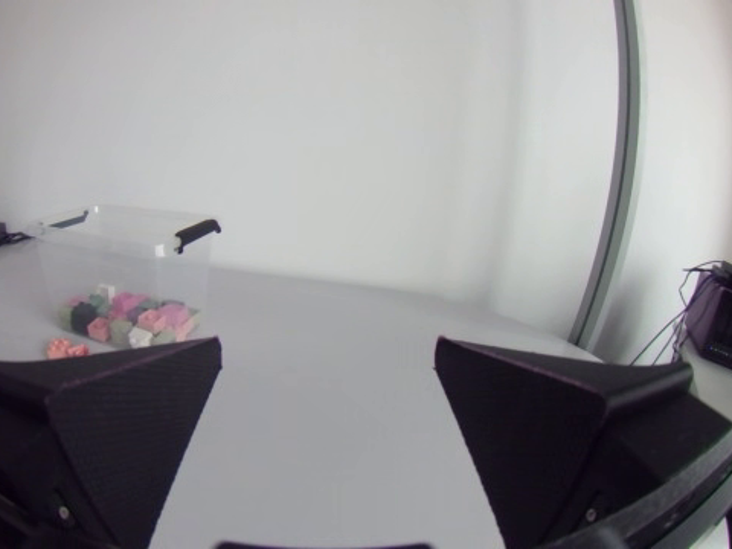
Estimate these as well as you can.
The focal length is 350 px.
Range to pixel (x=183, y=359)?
Approx. 7.4 cm.

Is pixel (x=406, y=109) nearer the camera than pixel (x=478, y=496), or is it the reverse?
Pixel (x=478, y=496).

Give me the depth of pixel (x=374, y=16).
Approx. 61.8 cm.

